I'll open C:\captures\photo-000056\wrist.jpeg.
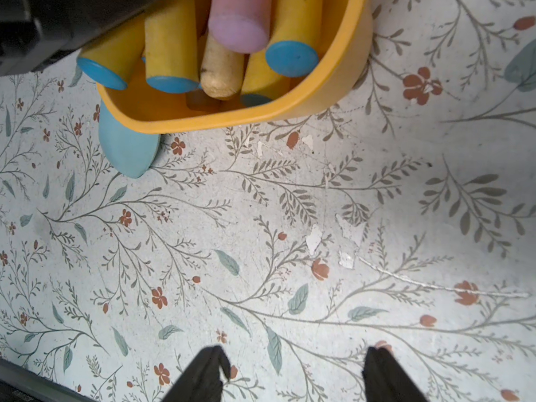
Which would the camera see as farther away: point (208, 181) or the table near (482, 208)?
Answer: Point (208, 181).
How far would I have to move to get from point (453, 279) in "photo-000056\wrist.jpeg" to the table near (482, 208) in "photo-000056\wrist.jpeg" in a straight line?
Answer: 1.5in.
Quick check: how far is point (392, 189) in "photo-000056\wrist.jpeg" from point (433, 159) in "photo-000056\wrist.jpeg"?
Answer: 1.0in.
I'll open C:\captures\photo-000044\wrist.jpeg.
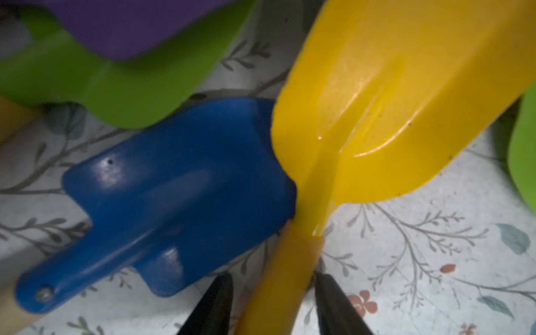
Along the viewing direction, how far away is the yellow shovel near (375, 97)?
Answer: 2.6in.
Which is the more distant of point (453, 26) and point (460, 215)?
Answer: Point (460, 215).
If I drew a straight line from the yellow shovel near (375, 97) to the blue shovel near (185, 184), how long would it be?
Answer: 2.8in.
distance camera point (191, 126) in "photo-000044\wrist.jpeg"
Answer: 2.8in.
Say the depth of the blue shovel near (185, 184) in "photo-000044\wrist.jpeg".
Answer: 3.0in.
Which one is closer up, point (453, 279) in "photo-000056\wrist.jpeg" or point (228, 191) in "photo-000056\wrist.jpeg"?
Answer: Point (453, 279) in "photo-000056\wrist.jpeg".
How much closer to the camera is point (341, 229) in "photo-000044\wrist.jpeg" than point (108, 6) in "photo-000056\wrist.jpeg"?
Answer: 1.1in.
